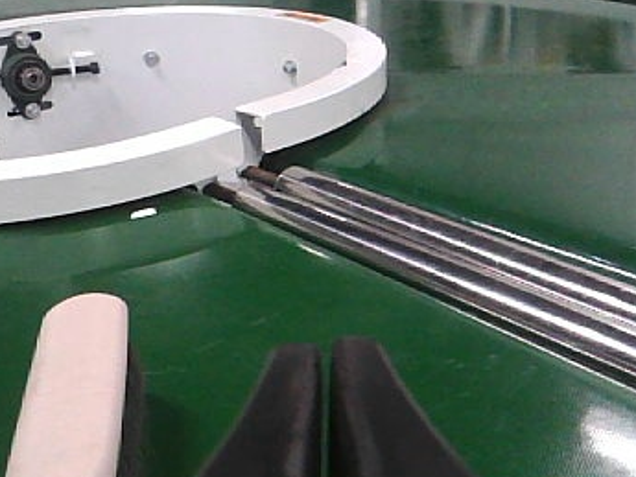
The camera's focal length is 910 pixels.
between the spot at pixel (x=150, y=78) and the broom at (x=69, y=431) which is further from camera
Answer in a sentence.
Of the spot at pixel (x=150, y=78) and the broom at (x=69, y=431), the more distant from the viewpoint is the spot at pixel (x=150, y=78).

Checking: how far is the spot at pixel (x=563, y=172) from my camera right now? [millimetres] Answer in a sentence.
The camera is separated from the spot at pixel (x=563, y=172) by 682 mm.

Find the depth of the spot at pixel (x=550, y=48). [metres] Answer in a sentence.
The camera sees the spot at pixel (x=550, y=48) at a depth of 1.031 m.

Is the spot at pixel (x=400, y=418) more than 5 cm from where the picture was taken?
yes

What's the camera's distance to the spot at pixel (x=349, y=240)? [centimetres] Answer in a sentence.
The camera sees the spot at pixel (x=349, y=240) at a depth of 58.6 cm.

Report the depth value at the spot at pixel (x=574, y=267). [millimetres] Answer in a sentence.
The spot at pixel (x=574, y=267) lies at roughly 538 mm from the camera.

